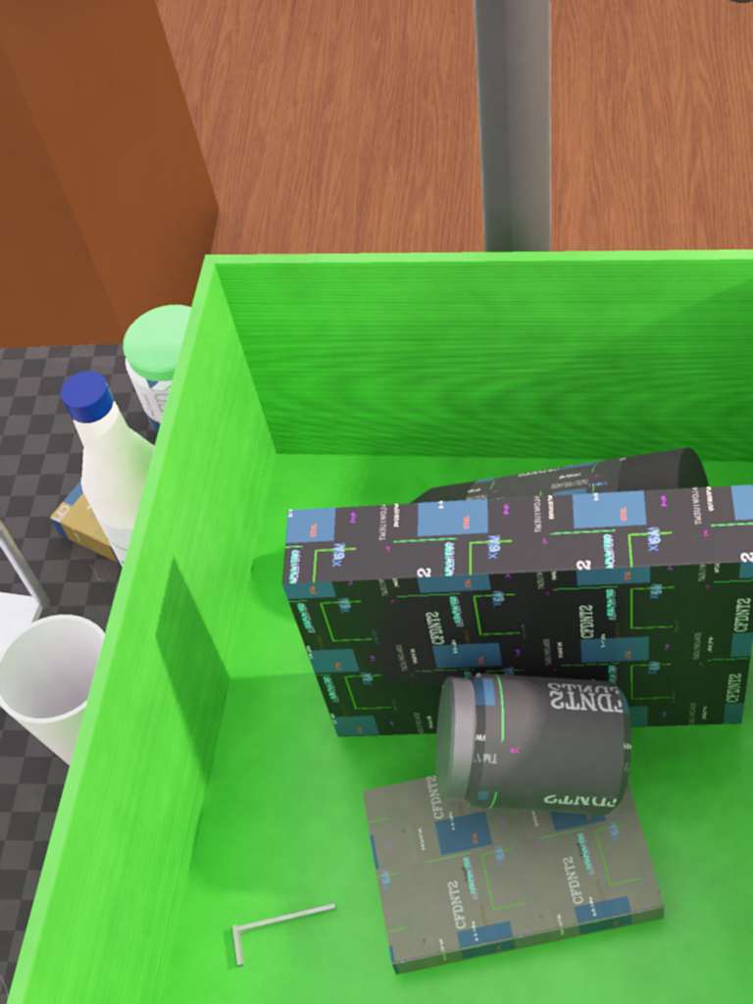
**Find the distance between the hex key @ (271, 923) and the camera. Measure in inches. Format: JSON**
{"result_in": 37.3}

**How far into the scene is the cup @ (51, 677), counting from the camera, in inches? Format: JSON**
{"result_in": 40.6}

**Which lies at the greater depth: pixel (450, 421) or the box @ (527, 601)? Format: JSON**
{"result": "pixel (450, 421)"}

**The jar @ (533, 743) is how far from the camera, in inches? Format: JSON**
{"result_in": 34.6}

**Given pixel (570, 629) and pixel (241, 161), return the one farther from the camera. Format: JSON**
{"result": "pixel (241, 161)"}

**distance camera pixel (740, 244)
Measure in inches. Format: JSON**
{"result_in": 95.8}

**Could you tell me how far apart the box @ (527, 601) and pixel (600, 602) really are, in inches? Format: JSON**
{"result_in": 1.7}

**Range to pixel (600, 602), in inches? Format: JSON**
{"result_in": 34.1}

